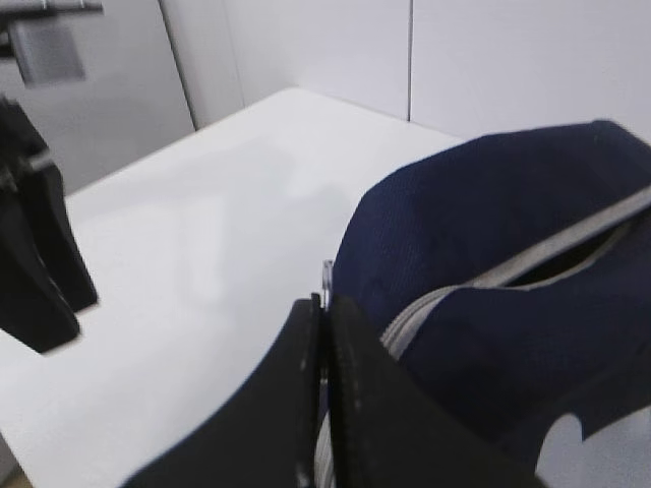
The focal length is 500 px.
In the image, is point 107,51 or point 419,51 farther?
point 107,51

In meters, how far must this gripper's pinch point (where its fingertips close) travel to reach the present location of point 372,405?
0.047

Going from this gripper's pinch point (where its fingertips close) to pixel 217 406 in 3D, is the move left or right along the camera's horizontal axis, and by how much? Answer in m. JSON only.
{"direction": "left", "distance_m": 0.089}

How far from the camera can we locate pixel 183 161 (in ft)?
2.443

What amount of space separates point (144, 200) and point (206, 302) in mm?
231

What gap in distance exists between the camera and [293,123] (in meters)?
0.805

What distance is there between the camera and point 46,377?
1.501 ft

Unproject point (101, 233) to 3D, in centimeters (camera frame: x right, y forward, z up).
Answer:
(-27.9, 61.7, -1.0)

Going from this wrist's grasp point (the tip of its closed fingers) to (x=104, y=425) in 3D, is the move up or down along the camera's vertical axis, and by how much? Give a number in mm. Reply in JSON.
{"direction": "down", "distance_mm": 139}

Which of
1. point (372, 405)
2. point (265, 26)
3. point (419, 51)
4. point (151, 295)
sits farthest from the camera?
point (265, 26)

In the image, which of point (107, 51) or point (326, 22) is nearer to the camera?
point (326, 22)

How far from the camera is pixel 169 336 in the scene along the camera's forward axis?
18.70 inches

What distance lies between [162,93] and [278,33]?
16.39 inches

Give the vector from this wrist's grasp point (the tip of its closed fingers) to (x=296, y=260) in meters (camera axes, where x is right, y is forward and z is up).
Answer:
(-0.033, 0.416, -0.013)

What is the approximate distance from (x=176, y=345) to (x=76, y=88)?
78.8cm

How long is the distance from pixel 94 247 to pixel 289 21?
19.64 inches

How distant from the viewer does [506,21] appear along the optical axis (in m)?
0.590

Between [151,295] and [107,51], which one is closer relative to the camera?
[151,295]

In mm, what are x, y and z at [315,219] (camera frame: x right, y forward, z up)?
(-14, 596, 7)

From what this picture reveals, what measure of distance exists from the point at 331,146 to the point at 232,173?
0.148m

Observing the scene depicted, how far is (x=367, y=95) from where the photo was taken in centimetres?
81.0

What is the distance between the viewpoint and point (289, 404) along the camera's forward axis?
0.075 m

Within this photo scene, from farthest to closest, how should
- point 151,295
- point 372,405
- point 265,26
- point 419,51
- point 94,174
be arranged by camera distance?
point 94,174
point 265,26
point 419,51
point 151,295
point 372,405

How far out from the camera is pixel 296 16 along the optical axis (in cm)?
83.5

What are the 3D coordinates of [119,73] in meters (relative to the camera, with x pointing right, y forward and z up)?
(-0.449, 1.085, 0.327)

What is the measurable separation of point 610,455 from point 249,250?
1.238 feet

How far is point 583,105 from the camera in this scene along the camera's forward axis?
0.575 meters
